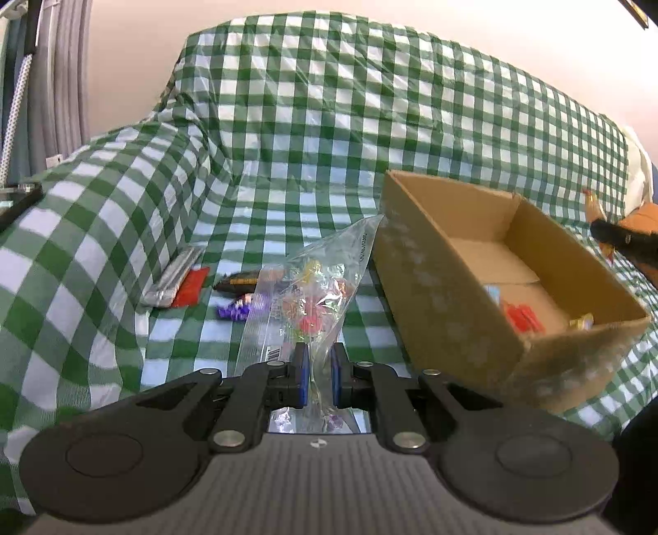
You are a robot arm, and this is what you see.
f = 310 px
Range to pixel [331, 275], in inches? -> Approximately 6.8 inches
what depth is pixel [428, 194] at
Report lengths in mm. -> Approximately 464 millimetres
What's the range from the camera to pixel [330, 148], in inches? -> Approximately 23.5 inches
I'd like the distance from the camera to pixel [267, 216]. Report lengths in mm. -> Approximately 557 millimetres
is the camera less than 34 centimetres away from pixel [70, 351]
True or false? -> True
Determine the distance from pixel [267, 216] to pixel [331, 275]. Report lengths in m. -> Approximately 0.413 metres
